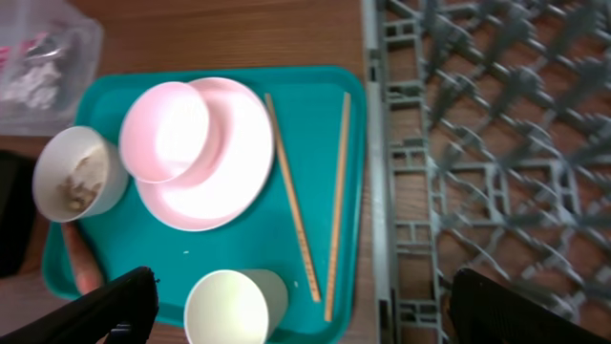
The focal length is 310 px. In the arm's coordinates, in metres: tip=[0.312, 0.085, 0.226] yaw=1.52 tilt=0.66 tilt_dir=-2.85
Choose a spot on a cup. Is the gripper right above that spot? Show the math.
Cup: pixel (239, 299)
Going straight down, the gripper lands at: (361, 246)
Gap right in the picture ≈ -0.101 m
Gap up in the picture ≈ -0.044 m
Picture right, in the arm's axes = (cos(yaw), sin(yaw)) = (cos(1.52), sin(1.52)) = (0.051, 0.999)
Picture up, in the arm's axes = (-sin(yaw), cos(yaw)) = (-0.999, 0.051)
Move = gap right × picture right + gap up × picture up = -0.101 × (0.051, 0.999) + (-0.044) × (-0.999, 0.051) = (0.039, -0.103) m
Goal = tip + move = (0.312, 0.085) + (0.039, -0.103) = (0.351, -0.018) m
Length of the move = √(0.039² + (-0.103)²) = 0.110 m
Lined up (within 0.02 m)? 0.110 ≥ 0.02, so no
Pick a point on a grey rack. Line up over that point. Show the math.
Grey rack: pixel (550, 168)
Going straight down, the gripper lands at: (361, 246)
Gap right in the picture ≈ 0.169 m
Gap up in the picture ≈ 0.070 m
Picture right, in the arm's axes = (cos(yaw), sin(yaw)) = (cos(1.52), sin(1.52)) = (0.051, 0.999)
Picture up, in the arm's axes = (-sin(yaw), cos(yaw)) = (-0.999, 0.051)
Move = gap right × picture right + gap up × picture up = 0.169 × (0.051, 0.999) + 0.070 × (-0.999, 0.051) = (-0.061, 0.172) m
Goal = tip + move = (0.312, 0.085) + (-0.061, 0.172) = (0.251, 0.257) m
Length of the move = √((-0.061)² + 0.172²) = 0.182 m
Lined up already (within 0.02 m)? 0.182 ≥ 0.02, so no
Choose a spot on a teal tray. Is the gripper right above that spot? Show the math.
Teal tray: pixel (135, 242)
Going straight down, the gripper lands at: (361, 246)
Gap right in the picture ≈ -0.284 m
Gap up in the picture ≈ 0.000 m
Picture right, in the arm's axes = (cos(yaw), sin(yaw)) = (cos(1.52), sin(1.52)) = (0.051, 0.999)
Picture up, in the arm's axes = (-sin(yaw), cos(yaw)) = (-0.999, 0.051)
Move = gap right × picture right + gap up × picture up = -0.284 × (0.051, 0.999) + 0.000 × (-0.999, 0.051) = (-0.014, -0.284) m
Goal = tip + move = (0.312, 0.085) + (-0.014, -0.284) = (0.298, -0.199) m
Length of the move = √((-0.014)² + (-0.284)²) = 0.284 m
Lined up (within 0.02 m)? 0.284 ≥ 0.02, so no
